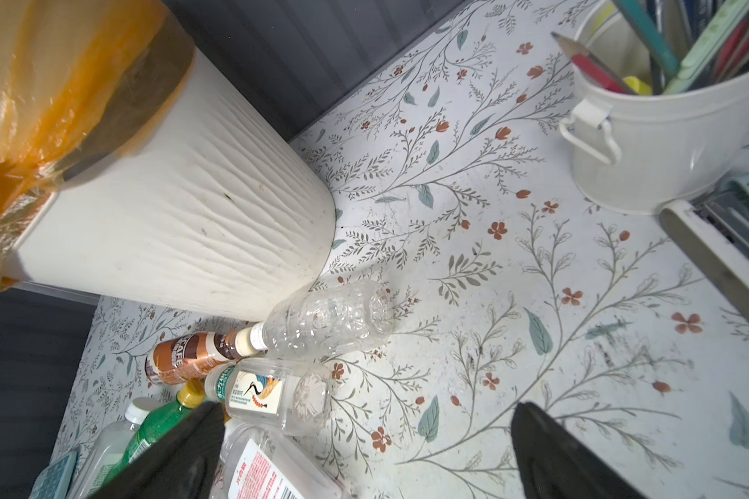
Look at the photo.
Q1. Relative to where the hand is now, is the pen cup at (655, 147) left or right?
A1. right

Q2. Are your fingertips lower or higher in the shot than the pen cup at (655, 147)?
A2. lower

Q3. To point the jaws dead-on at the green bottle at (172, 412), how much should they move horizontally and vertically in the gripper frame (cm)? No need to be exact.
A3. left 23 cm; down 24 cm

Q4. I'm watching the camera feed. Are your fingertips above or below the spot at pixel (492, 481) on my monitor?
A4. above

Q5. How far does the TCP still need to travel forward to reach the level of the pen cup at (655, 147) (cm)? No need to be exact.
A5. 11 cm

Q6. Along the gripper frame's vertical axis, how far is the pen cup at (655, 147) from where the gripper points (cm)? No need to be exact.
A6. up 6 cm

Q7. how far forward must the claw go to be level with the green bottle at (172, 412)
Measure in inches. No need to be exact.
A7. 7 in

